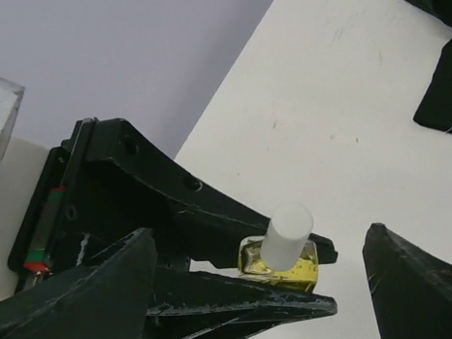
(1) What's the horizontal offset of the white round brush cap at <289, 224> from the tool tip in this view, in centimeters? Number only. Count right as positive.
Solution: +1.1
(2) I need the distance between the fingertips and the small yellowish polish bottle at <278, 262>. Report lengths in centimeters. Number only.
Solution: 2.4
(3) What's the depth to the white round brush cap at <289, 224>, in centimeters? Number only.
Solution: 15.0
